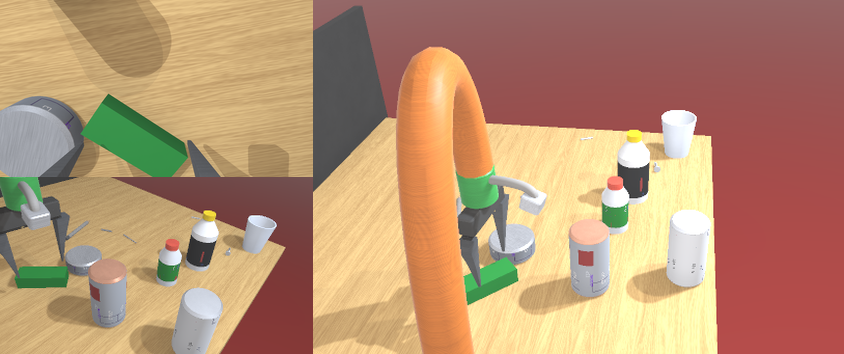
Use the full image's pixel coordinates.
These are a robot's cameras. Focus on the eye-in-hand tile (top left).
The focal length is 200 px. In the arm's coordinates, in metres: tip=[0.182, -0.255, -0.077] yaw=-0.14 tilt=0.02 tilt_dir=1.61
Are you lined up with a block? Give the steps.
Block: at (135, 139)
Going straight down, the gripper lands at: (137, 131)
Offset right in the picture ≈ -0.003 m
Offset up in the picture ≈ -0.008 m
Picture right, in the arm's axes = (cos(yaw), sin(yaw)) = (cos(-0.14), sin(-0.14)) = (0.990, -0.140)
Picture up, in the arm's axes = (-sin(yaw), cos(yaw)) = (0.140, 0.990)
Move = offset right · picture right + offset up · picture up = -0.003 · (0.990, -0.140) + (-0.008) · (0.140, 0.990) = (-0.004, -0.007) m
Goal = tip + move = (0.182, -0.255) + (-0.004, -0.007) = (0.178, -0.262) m
Distance to move = √((-0.004)² + (-0.007)²) = 0.008 m
Lined up (within 0.02 m)? 0.008 < 0.02, so yes
